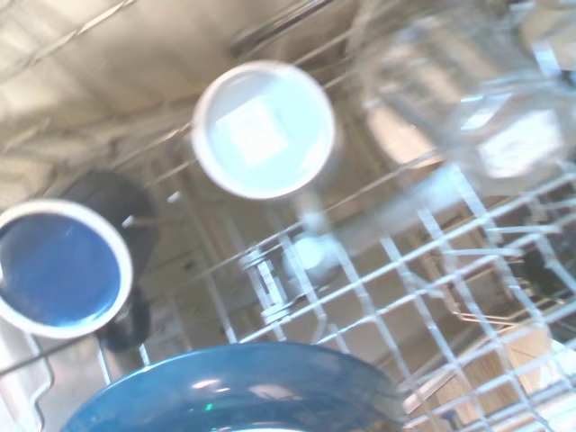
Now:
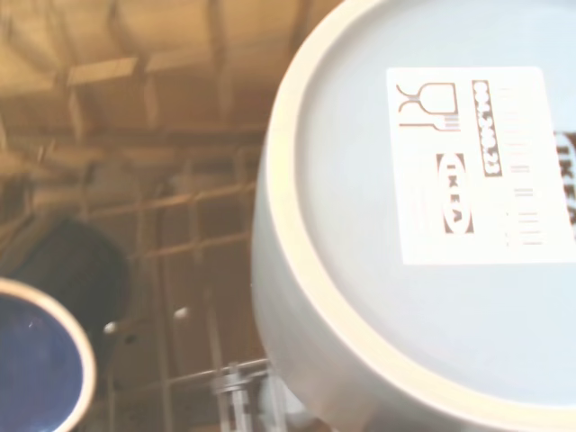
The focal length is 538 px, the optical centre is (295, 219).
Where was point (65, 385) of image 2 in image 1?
[108, 266]
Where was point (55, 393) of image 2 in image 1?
[104, 274]
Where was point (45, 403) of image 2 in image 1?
[100, 284]
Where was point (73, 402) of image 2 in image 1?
[118, 277]
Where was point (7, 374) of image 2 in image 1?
[66, 269]
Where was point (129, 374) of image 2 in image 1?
[176, 274]
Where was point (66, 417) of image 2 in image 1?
[117, 290]
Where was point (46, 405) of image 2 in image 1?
[101, 285]
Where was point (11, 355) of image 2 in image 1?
[63, 253]
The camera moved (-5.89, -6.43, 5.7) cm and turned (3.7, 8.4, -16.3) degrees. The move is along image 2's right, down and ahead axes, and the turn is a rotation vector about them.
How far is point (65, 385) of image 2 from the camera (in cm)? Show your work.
Match in image 1: (108, 266)
Lens distortion: small
Corrected for the turn = (108, 266) rotated by (-3.7, -8.4, 16.3) degrees = (3, 235)
Parallax in y = 235 - 385 = -150 px
Pixels from centre = 235 - 219 = 16 px
Depth = (focal length * move down - pixels from centre * move ahead) / parallax = (538 * (-6.43) - 16 * 5.7) / (-150) = (-3459.34 - 91.2) / (-150) = -3550.54 / (-150) = 23.7 cm
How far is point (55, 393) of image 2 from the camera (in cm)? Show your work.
Match in image 1: (104, 274)
Lens distortion: small
Corrected for the turn = (104, 274) rotated by (-3.7, -8.4, 16.3) degrees = (-5, 242)
Parallax in y = 242 - 393 = -151 px
Pixels from centre = 242 - 219 = 23 px
Depth = (focal length * move down - pixels from centre * move ahead) / parallax = (538 * (-6.43) - 23 * 5.7) / (-151) = (-3459.34 - 131.1) / (-151) = -3590.44 / (-151) = 23.8 cm
